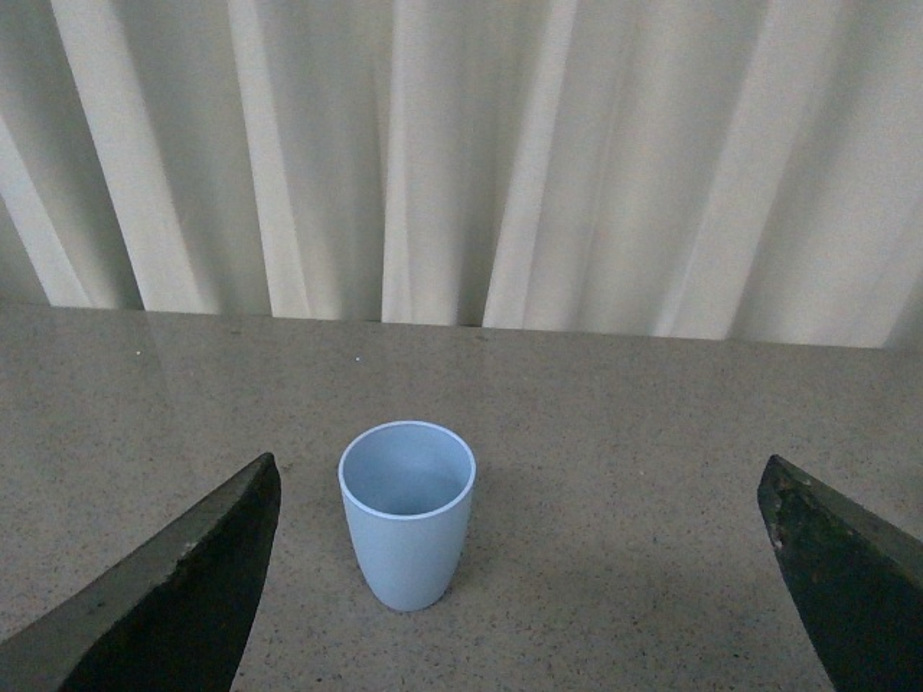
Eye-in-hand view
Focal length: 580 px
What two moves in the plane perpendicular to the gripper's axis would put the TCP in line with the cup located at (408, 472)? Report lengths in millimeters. Left 43 mm, down 192 mm
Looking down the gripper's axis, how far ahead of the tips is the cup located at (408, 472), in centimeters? Approx. 21.7 cm
